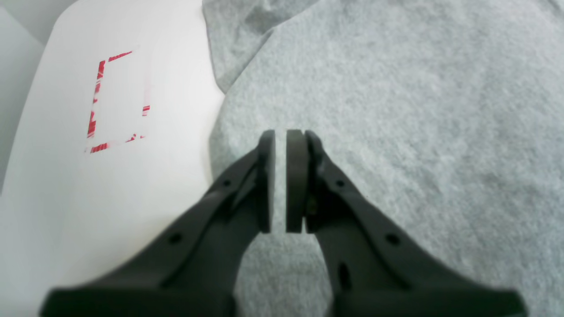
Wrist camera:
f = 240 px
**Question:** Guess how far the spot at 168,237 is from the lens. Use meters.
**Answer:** 0.063 m

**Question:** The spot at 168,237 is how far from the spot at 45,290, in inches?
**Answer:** 9.4 in

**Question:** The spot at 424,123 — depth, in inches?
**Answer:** 6.6 in

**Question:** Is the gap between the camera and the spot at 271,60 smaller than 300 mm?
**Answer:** yep

